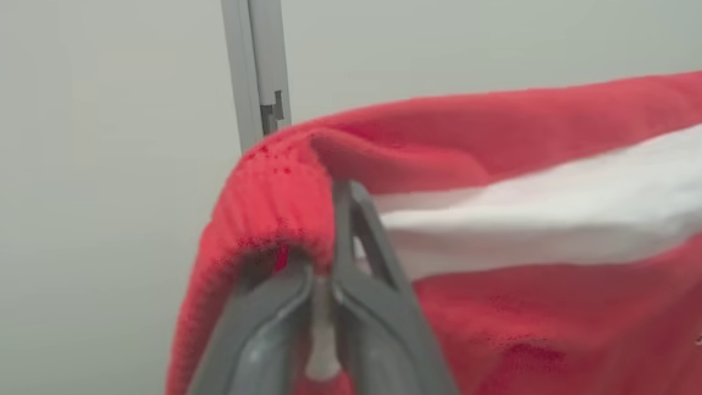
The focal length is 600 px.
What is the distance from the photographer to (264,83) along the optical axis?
0.676 metres

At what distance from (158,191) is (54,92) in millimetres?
145

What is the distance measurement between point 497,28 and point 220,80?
0.395 m

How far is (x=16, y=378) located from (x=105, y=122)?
0.921 ft

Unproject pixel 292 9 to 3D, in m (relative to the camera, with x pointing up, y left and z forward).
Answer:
(0.213, 0.065, 0.661)

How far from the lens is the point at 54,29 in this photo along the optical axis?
0.539 metres

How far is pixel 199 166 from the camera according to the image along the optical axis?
0.652 meters

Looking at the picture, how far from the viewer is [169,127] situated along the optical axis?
0.623 metres

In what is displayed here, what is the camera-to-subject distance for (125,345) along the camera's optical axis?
0.668m

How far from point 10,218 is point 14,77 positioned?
0.136 m

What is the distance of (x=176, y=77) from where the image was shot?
0.611 meters

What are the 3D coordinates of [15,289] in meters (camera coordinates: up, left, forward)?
(-0.091, 0.332, 0.590)

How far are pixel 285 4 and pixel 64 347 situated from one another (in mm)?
440

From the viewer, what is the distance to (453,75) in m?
0.795

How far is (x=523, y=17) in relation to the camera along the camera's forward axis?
2.700ft

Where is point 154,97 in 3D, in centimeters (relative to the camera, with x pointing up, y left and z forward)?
(10.4, 20.1, 60.5)

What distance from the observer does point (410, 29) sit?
2.442ft
